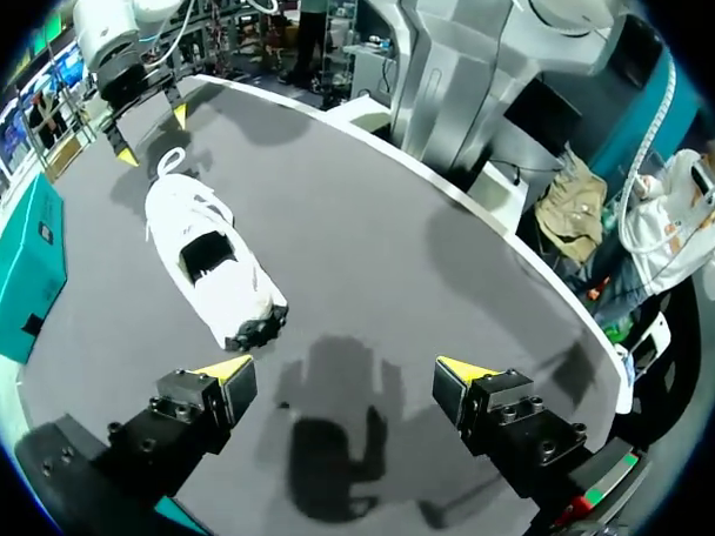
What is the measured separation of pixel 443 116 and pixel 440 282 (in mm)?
494

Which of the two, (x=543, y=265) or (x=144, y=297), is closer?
(x=144, y=297)

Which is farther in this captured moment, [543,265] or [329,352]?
[543,265]

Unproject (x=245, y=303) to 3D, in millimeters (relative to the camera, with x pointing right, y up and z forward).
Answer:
(-91, -29, 187)

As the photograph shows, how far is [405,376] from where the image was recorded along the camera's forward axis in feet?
0.844

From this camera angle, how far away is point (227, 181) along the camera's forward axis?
349 millimetres

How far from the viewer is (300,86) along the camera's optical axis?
6.443 feet

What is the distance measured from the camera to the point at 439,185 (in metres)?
0.411

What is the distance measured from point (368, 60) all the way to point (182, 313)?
1257mm

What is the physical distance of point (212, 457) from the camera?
7.05 inches

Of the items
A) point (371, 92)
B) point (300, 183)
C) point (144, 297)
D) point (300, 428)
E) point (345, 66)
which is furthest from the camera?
point (345, 66)

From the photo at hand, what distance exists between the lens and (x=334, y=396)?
0.238 m

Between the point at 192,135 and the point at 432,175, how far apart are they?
515 mm

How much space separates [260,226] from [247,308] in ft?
0.545

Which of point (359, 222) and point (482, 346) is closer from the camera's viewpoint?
point (482, 346)

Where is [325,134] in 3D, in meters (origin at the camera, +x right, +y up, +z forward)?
(-0.062, 0.258, 0.429)

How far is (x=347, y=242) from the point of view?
0.325m

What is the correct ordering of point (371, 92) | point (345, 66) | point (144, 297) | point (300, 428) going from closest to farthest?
point (300, 428), point (144, 297), point (371, 92), point (345, 66)

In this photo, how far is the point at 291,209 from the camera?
1.107ft

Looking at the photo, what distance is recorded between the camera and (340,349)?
263 mm

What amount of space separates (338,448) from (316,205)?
0.313 meters

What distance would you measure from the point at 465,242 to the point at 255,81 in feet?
9.435

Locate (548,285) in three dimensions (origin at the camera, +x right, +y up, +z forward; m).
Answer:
(0.344, -0.029, 0.351)
